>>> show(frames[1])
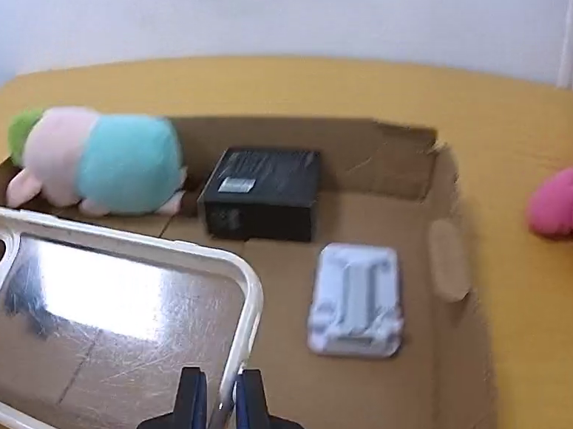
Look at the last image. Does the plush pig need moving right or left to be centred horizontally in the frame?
right
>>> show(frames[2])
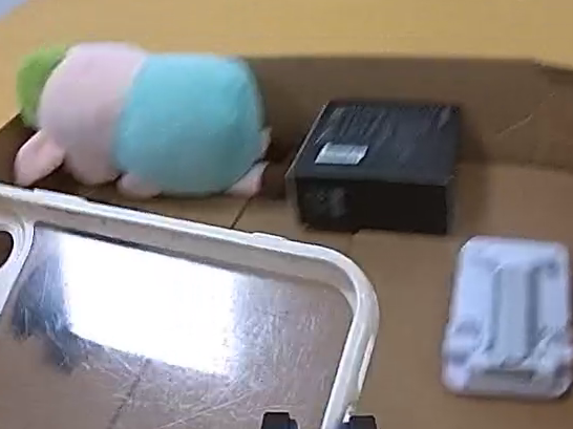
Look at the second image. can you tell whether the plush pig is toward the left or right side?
left
